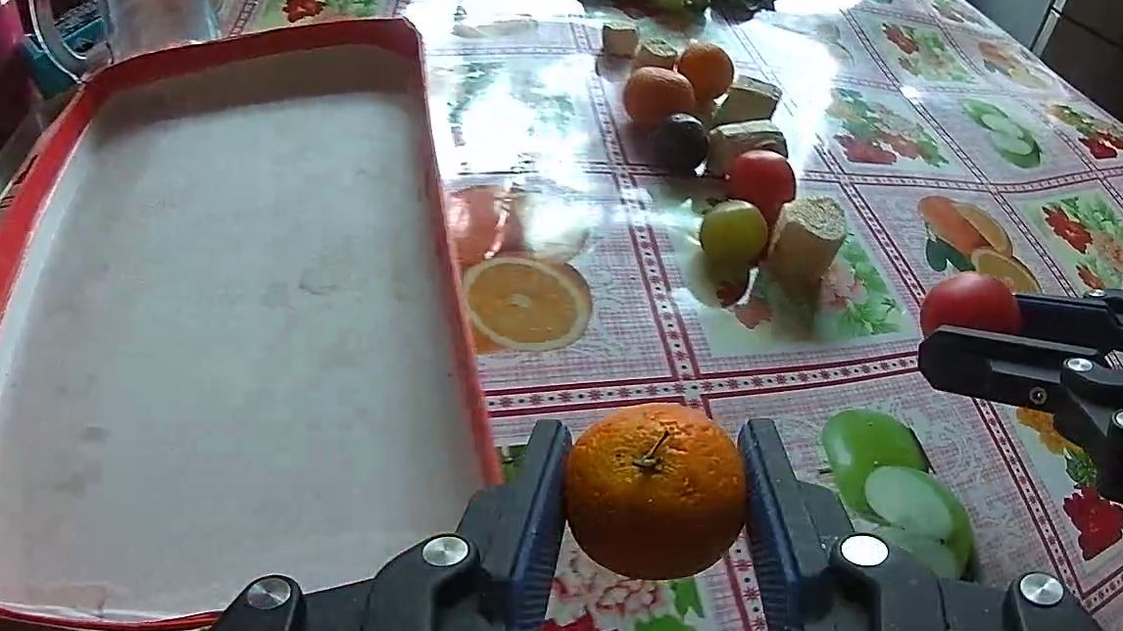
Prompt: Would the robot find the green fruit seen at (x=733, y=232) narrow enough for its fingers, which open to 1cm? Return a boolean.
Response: false

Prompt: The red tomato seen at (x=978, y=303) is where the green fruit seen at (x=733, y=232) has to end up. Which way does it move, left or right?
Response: right

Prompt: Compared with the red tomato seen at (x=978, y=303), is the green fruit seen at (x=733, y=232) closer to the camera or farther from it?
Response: farther

